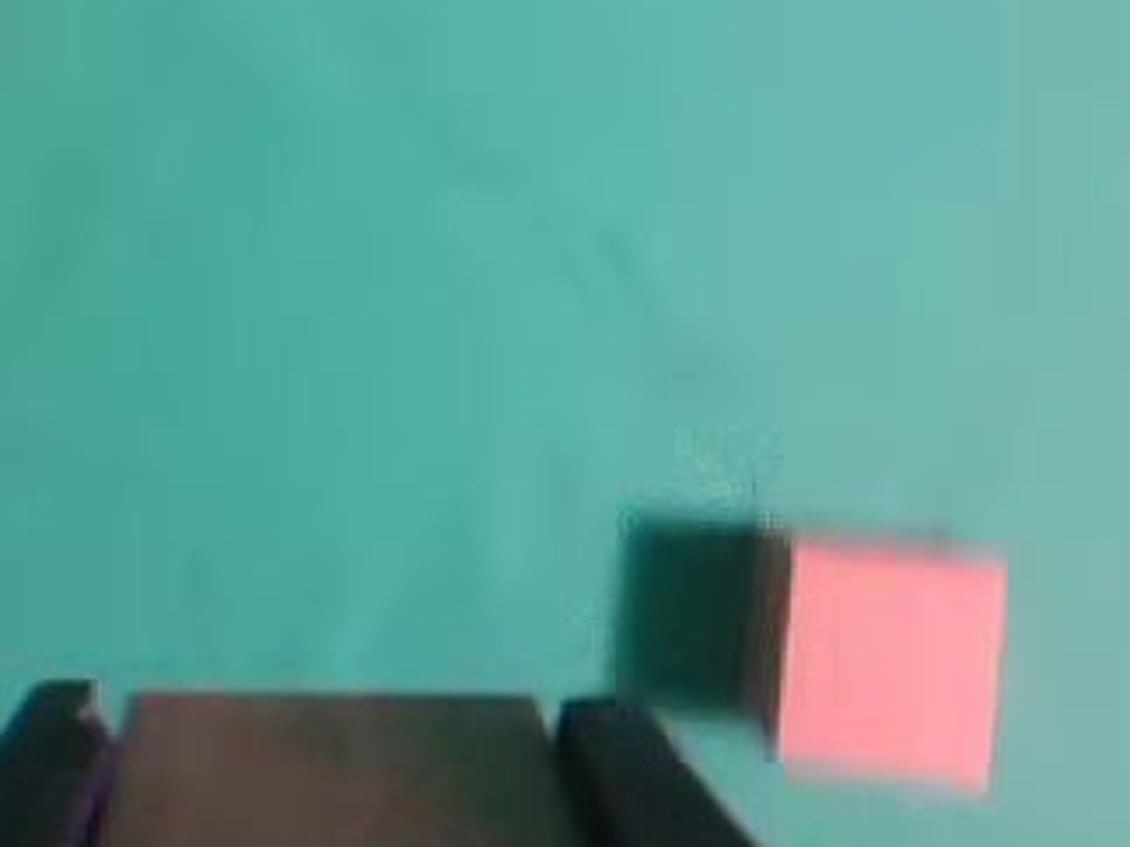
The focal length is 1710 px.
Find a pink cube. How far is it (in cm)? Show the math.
Pixel: (883, 635)
Edges: (866, 772), (889, 545)
Apparent size = √((889 − 866)² + (772 − 545)²) = 228 px
Real size ≈ 3.2 cm
Distance from the camera = focal length × real size ÷ apparent size = 1710 × 3.2 ÷ 228 = 24.0 cm
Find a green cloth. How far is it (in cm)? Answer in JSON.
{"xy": [169, 99], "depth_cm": 28.1}
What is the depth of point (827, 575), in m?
0.24
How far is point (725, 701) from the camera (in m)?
0.27
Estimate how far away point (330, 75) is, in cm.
27.9
